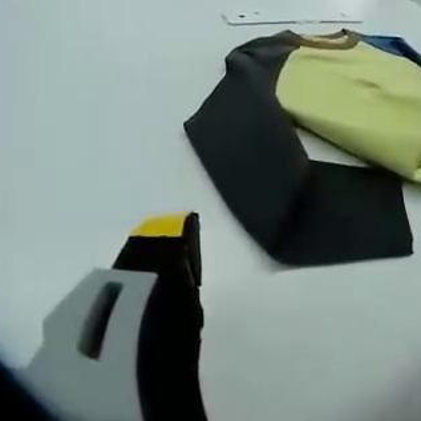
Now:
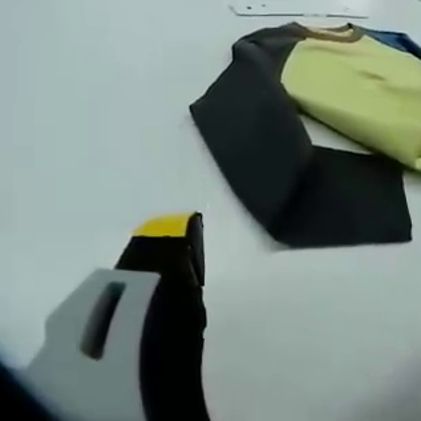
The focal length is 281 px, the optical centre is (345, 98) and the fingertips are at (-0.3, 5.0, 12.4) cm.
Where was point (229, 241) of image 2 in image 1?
[225, 259]
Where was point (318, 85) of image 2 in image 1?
[313, 96]
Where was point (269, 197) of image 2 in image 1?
[266, 214]
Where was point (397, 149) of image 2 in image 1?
[395, 160]
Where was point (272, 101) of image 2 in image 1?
[267, 115]
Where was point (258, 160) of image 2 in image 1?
[254, 177]
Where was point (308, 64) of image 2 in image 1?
[303, 74]
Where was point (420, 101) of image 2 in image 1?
[418, 109]
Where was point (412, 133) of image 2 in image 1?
[410, 143]
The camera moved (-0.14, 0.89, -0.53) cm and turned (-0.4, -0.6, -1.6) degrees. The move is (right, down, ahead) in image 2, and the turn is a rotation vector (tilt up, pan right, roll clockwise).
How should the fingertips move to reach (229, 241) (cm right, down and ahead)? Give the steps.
In image 1: (225, 259)
Lens distortion: too large to triangulate
Estimated depth ~ 14.8 cm
Right of the camera ~ -7.3 cm
Down from the camera ~ 8.9 cm
From the fingertips = (right, down, depth) - fingertips = (-7.3, 8.9, 14.8) - (-0.3, 5.0, 12.4) = (-7.0, 3.9, 2.4) cm
Between the fingers? no
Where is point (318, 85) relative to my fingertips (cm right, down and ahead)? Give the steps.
In image 1: (313, 96)
Lens distortion: small
Without the rotation = (313, 96) rotated by (0.4, 0.6, 1.6) degrees = (316, 93)
Disparity in y = 93 - 85 = 8 px, too small to triangulate
Estimated depth ~ 30.4 cm
Right of the camera = (x - centre x) * depth / focal length = (318 - 345) * 30.4 / 281 = -2.9 cm
Down from the camera = (y - centre y) * depth / focal length = (85 - 98) * 30.4 / 281 = -1.4 cm
From the fingertips = (right, down, depth) - fingertips = (-2.9, -1.4, 30.4) - (-0.3, 5.0, 12.4) = (-2.6, -6.4, 18.0) cm
Between the fingers? no
